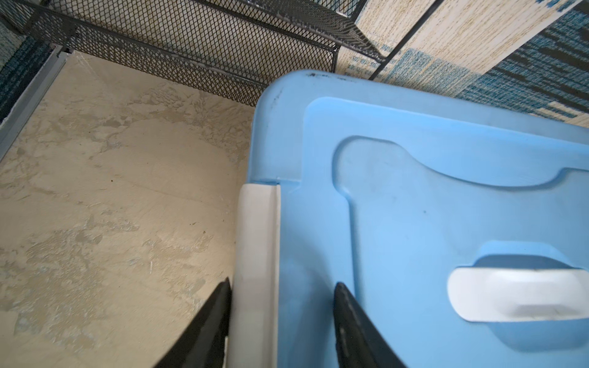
How far left or right of the fingertips is the lid?
A) 0.089 meters to the right B) 0.089 meters to the left
Answer:
A)
Please tell me how far I should go up or down in the end effector's frame to center on the lid.
A) 0.028 meters down B) 0.028 meters up
Answer:
B)
